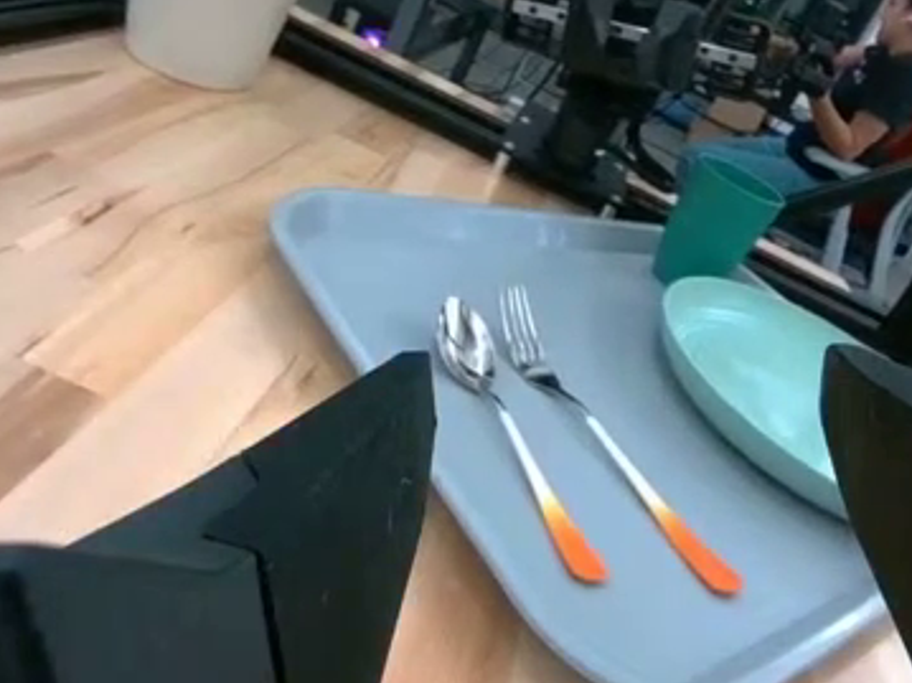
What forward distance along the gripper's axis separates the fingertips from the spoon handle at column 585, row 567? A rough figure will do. Something like 18 centimeters.
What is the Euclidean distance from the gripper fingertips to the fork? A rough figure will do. Close to 38 centimeters.
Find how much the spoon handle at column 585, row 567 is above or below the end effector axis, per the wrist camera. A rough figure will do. A correction of 19 centimeters down.
